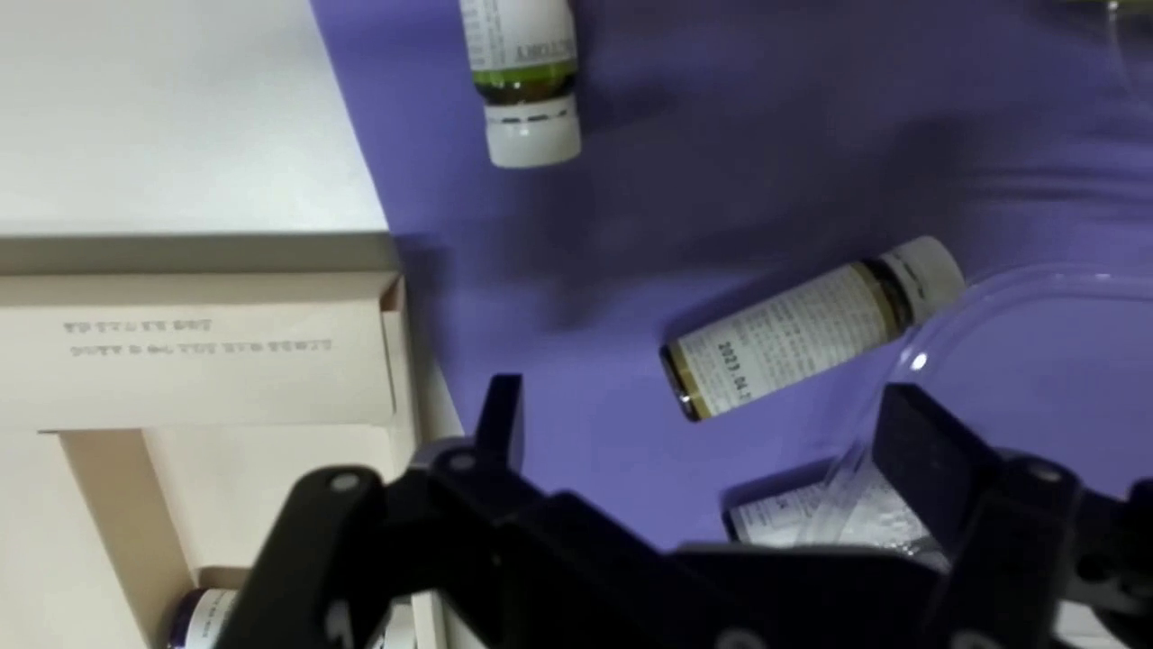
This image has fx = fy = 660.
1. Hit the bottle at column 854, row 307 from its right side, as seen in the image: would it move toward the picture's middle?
yes
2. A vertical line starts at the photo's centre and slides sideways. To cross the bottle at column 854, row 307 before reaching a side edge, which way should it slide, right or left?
right
